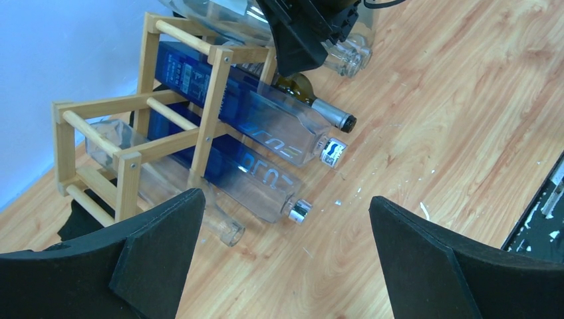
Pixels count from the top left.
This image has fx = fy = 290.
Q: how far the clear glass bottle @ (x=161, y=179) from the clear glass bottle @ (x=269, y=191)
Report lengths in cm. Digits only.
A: 14
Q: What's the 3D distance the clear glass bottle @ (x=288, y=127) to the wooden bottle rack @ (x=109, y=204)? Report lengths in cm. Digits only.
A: 24
